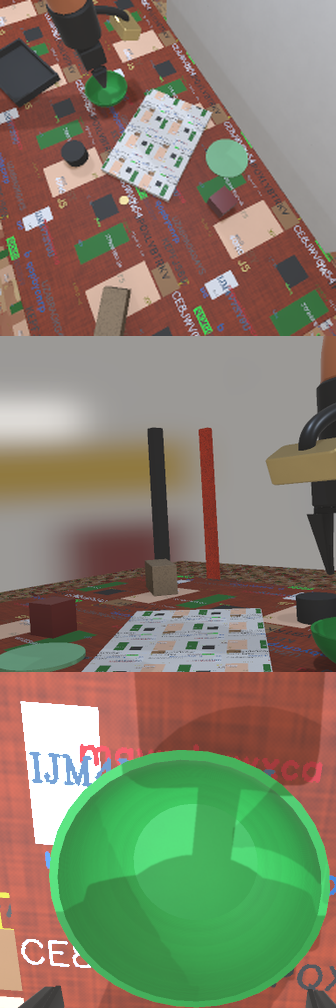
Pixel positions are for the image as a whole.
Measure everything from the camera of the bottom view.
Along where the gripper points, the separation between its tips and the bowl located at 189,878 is 7.5 cm.
